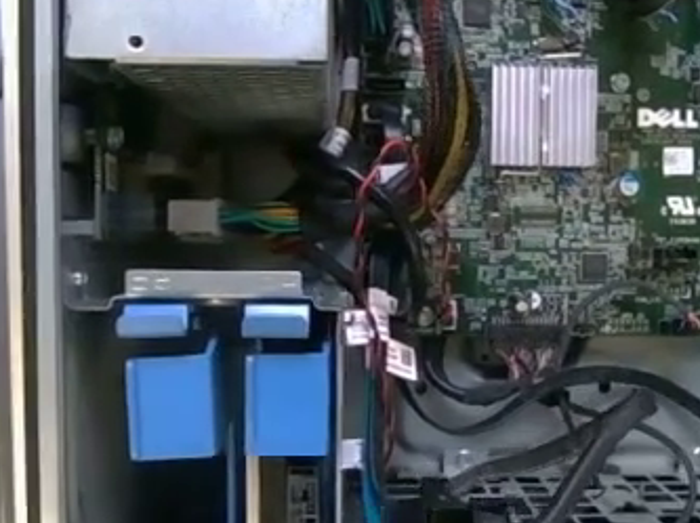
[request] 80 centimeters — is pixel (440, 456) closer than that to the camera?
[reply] yes
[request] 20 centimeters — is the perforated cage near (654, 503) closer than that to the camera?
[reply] no
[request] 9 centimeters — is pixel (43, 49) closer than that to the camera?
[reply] no
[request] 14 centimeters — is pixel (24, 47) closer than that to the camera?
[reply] no
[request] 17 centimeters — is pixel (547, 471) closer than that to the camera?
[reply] no
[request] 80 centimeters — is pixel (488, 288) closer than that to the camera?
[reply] yes
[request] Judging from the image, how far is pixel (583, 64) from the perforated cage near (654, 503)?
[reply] 18.1 centimeters
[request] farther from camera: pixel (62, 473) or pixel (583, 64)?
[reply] pixel (583, 64)
